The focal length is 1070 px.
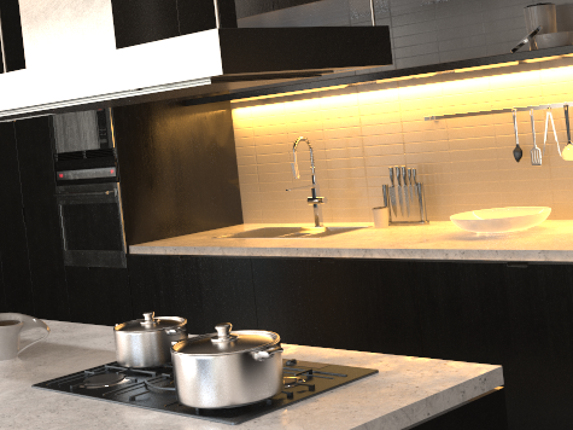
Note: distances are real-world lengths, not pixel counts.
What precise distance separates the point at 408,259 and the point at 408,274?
7 cm

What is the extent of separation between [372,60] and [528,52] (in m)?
2.94

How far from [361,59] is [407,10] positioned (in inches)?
151

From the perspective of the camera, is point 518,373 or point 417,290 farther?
point 417,290

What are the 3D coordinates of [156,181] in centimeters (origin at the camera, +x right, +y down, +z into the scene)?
(-82, -21, 671)

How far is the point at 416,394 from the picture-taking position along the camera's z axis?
2475 mm

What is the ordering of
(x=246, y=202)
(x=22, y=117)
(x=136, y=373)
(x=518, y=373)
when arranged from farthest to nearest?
(x=246, y=202), (x=518, y=373), (x=22, y=117), (x=136, y=373)

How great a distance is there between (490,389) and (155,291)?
156 inches

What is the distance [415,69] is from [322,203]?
120cm

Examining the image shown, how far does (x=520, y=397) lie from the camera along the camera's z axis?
4.73 m

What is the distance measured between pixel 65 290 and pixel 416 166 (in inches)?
97.9

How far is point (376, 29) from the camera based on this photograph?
7.93 feet

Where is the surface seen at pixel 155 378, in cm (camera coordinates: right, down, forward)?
(-35, 43, 287)

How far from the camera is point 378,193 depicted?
21.1 feet

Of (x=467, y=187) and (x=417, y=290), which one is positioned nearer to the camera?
(x=417, y=290)

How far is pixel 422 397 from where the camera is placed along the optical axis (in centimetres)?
244

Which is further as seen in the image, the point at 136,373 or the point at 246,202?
the point at 246,202

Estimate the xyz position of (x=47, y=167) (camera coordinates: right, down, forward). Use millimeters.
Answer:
(-1581, -315, 7008)

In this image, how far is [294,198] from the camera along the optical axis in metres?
6.89

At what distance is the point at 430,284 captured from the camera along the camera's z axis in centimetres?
498

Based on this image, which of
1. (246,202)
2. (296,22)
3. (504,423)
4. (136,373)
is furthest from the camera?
(246,202)

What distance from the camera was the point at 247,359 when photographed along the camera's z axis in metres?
2.44

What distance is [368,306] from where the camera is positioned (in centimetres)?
525
